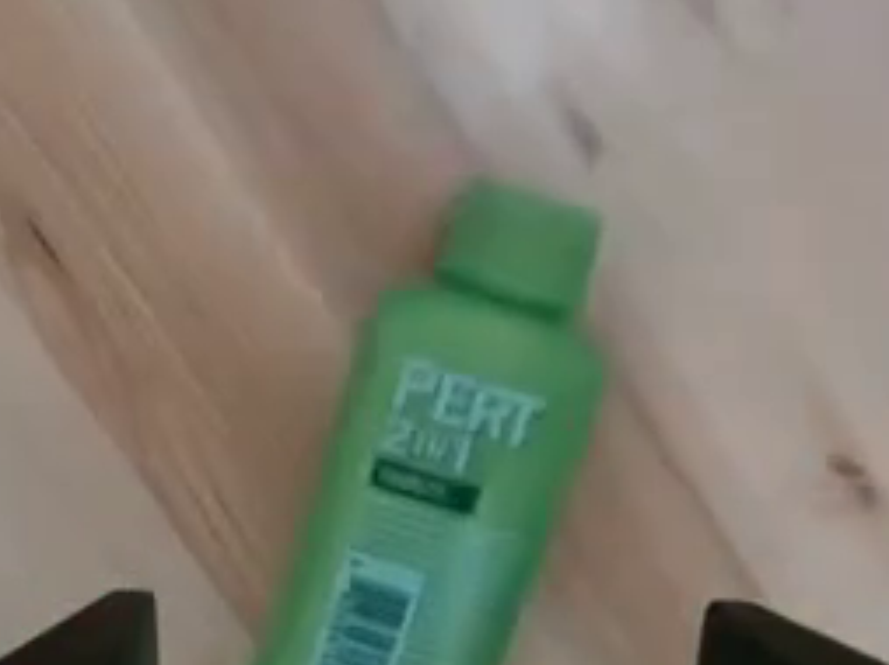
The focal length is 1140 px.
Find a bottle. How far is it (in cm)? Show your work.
Position in the image: (467, 411)
Endpoints: (330, 456), (546, 527)
Apparent size = √((546 - 330)² + (527 - 456)²) = 227 px
True size ≈ 3.4 cm
Distance = focal length × true size / apparent size = 1140 × 3.4 / 227 = 17.1 cm
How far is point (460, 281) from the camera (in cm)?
17.3
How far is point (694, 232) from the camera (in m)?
0.189
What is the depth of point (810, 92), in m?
0.185
